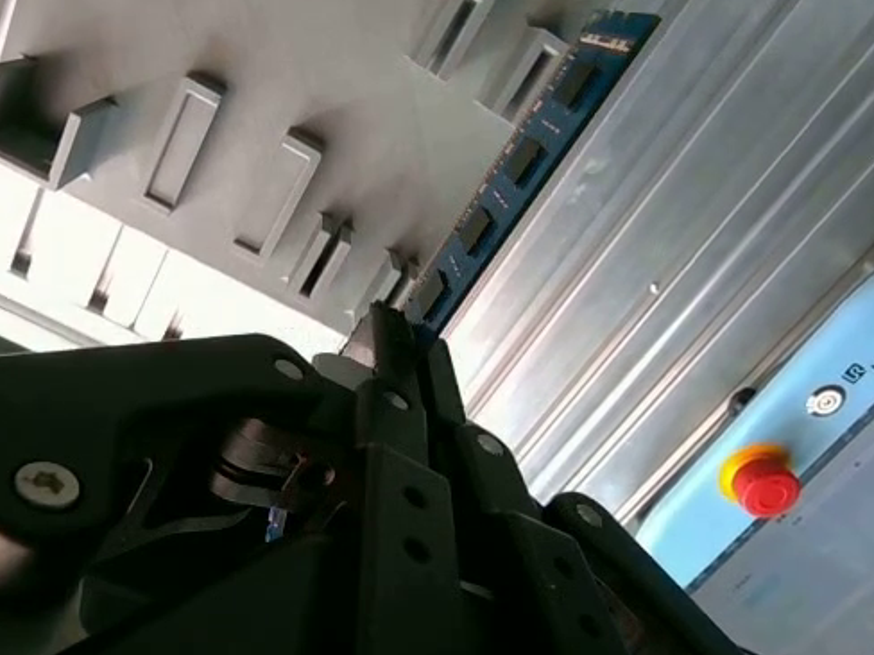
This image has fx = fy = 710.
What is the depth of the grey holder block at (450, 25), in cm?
27.2
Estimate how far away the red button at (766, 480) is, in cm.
36.1
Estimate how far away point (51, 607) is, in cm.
7.6
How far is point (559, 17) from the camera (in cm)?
28.5
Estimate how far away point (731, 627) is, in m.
0.427
